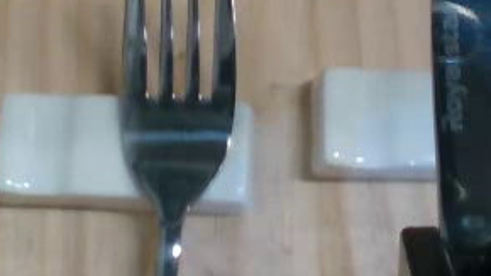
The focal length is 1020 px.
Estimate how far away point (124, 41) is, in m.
0.30
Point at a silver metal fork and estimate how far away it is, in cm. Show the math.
Location: (175, 129)
Edges: (126, 165), (219, 169)
Apparent span = √((219 - 126)² + (169 - 165)²) = 93 px
Actual span ≈ 2.7 cm
Distance = focal length · actual span / apparent span = 1020 · 2.7 / 93 = 29.6 cm
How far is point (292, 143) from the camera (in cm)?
31.6
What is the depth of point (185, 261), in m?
0.31
